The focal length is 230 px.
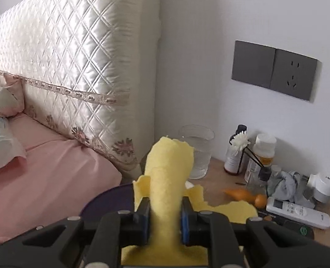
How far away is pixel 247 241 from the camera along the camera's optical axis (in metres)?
0.078

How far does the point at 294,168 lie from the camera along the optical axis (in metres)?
0.448

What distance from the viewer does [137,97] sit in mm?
533

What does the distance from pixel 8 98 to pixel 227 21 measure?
0.793 meters

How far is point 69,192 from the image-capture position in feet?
1.504

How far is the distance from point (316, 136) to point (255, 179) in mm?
159

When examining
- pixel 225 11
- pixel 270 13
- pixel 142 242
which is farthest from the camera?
pixel 225 11

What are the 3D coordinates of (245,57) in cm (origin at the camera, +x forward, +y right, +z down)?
(43.1, 16.3, -15.9)

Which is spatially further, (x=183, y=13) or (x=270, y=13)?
(x=183, y=13)

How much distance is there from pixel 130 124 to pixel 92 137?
12.5 cm

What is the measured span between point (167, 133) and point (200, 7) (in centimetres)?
33.8

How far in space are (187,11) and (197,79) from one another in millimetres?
162

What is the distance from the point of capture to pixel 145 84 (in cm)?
54.2

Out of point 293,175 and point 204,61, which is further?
point 204,61

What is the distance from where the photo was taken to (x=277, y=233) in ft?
0.236

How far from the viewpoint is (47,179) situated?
1.519 feet

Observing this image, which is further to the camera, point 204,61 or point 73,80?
point 73,80

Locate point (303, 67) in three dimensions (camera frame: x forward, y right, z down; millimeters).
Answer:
(368, 261, -130)

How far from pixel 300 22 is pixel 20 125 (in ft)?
2.874

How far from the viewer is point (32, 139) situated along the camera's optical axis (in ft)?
2.069

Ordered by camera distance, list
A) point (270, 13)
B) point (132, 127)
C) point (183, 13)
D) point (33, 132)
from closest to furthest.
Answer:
1. point (270, 13)
2. point (183, 13)
3. point (132, 127)
4. point (33, 132)

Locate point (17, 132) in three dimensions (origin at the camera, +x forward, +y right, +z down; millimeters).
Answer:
(672, -504, -15)

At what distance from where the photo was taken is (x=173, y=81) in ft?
1.828
